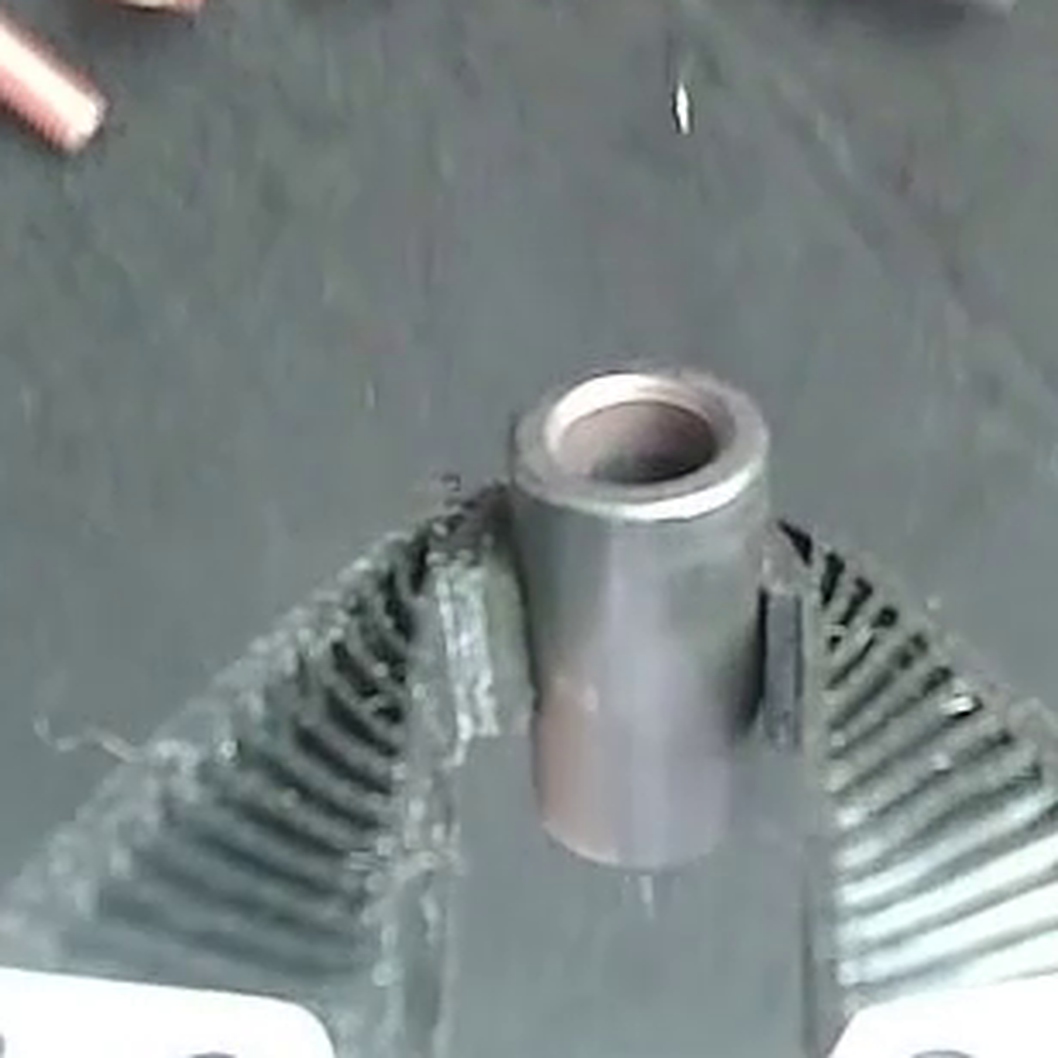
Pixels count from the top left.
**Determine whether the dark metal sleeve at column 640, row 602 is wider than 0.03 m.**
no

**depth from camera for the dark metal sleeve at column 640, row 602**
Somewhere near 0.114 m.

**Give me the longest visible dimension of the dark metal sleeve at column 640, row 602.**
It's 0.040 m long.

